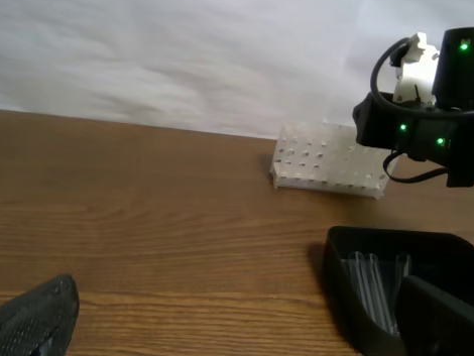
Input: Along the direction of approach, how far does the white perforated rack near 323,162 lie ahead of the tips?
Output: 0.386 m.
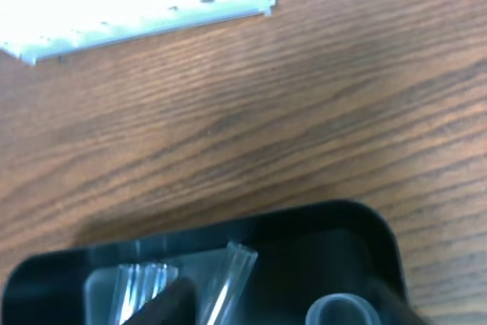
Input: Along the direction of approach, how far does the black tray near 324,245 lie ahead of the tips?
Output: 0.069 m.
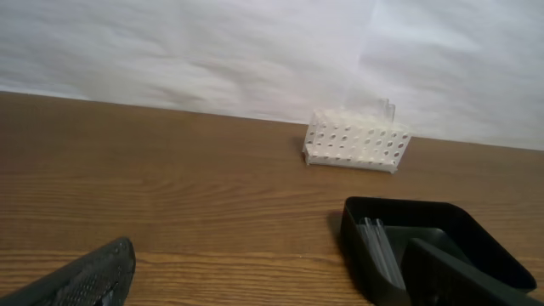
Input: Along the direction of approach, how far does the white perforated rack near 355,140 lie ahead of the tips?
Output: 0.389 m.
